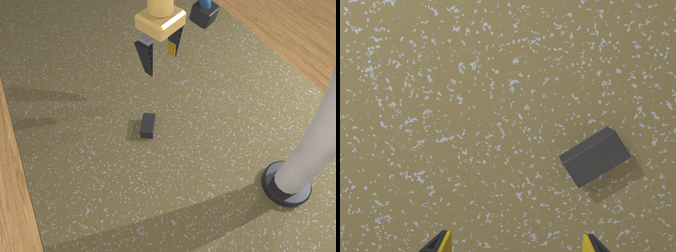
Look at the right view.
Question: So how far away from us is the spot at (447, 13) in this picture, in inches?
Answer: 10.1 inches.

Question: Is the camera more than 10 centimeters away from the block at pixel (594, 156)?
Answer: Yes.

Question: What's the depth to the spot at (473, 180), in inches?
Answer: 10.9 inches.

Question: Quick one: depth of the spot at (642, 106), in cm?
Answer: 26.0 centimeters.

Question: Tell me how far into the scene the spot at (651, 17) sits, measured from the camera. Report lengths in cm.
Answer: 24.8 centimeters.

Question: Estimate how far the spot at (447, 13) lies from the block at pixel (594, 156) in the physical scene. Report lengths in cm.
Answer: 17.9 centimeters.

